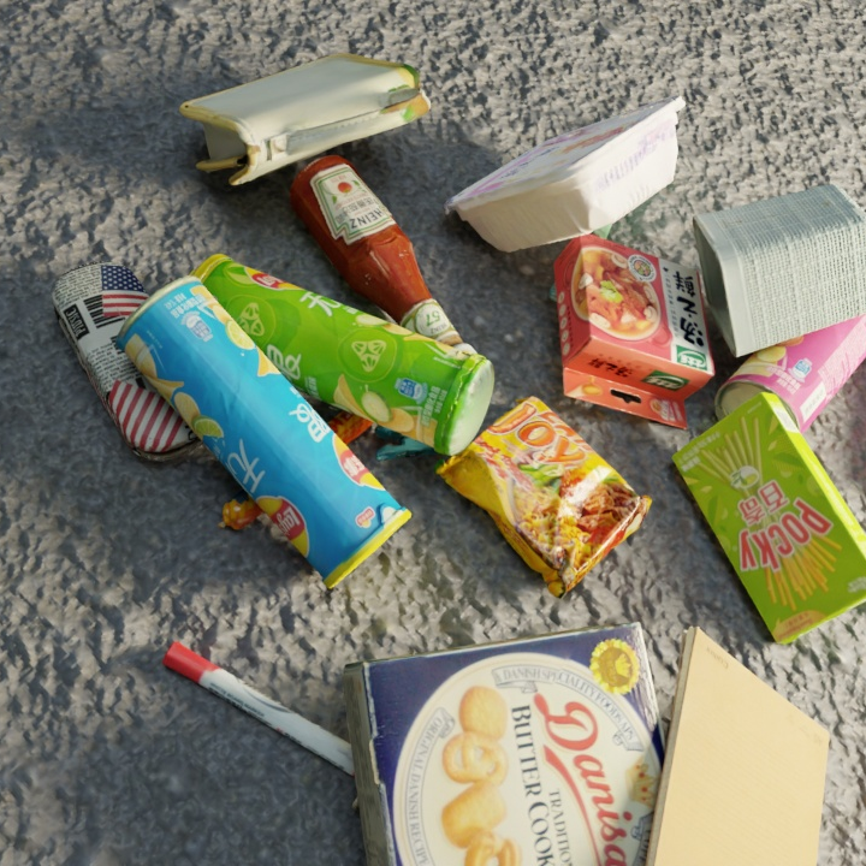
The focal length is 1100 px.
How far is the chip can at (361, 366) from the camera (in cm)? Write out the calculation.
Opposite edges: (193, 274), (492, 392)
Physical size parallel to the image plane ≈ 22.1 cm
Size in the image = sqrt((492 - 193)^2 + (392 - 274)^2) = 321 px
Distance = focal length * physical size / size in the image = 1100 * 22.1 / 321 = 75.7 cm
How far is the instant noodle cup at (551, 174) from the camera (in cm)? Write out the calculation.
Opposite edges: (446, 209), (678, 123)
Physical size parallel to the image plane ≈ 19.1 cm
Size in the image = sqrt((678 - 446)^2 + (209 - 123)^2) = 247 px
Distance = focal length * physical size / size in the image = 1100 * 19.1 / 247 = 85.1 cm
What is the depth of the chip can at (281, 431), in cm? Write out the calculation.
Opposite edges: (143, 303), (372, 554)
Physical size parallel to the image plane ≈ 21.8 cm
Size in the image = sqrt((372 - 143)^2 + (554 - 303)^2) = 340 px
Distance = focal length * physical size / size in the image = 1100 * 21.8 / 340 = 70.5 cm
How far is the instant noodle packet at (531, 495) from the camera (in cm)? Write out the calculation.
Opposite edges: (487, 426), (609, 553)
Physical size parallel to the image plane ≈ 12.3 cm
Size in the image = sqrt((609 - 487)^2 + (553 - 426)^2) = 176 px
Distance = focal length * physical size / size in the image = 1100 * 12.3 / 176 = 76.9 cm
